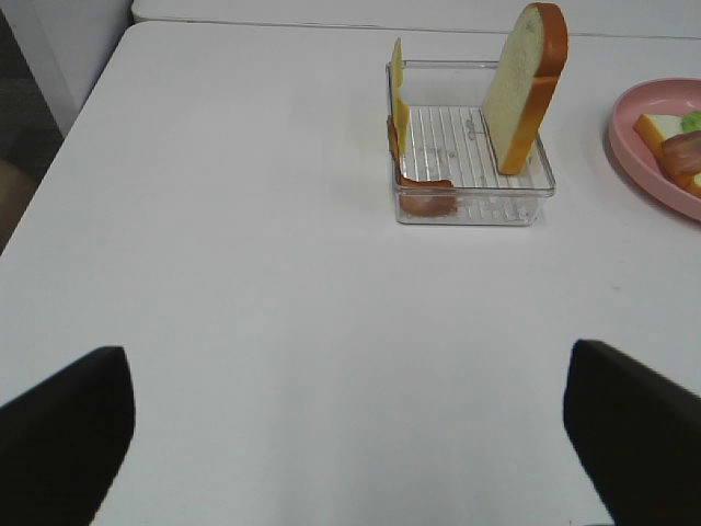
Tell me the distance from the viewpoint to the cheese square at (397, 78). Report lengths in centimetres.
~51.3 centimetres
Work out how far the cheese square at (397, 78) is from point (194, 182). Report lengths in centimetres.
~21.5 centimetres
does point (194, 182) sit closer to the lens than point (565, 110) does
Write 1 for yes and 0 for no.
1
How far into the scene is point (454, 36), counting from the camera? Report lengths in centimetres.
~69.2 centimetres
Please compare point (241, 282) and point (616, 161) and say which is nearer to the camera.
Point (241, 282)
Report the point-to-point distance between point (322, 37) and point (612, 481). Report lengths in centimetres.
~65.5 centimetres
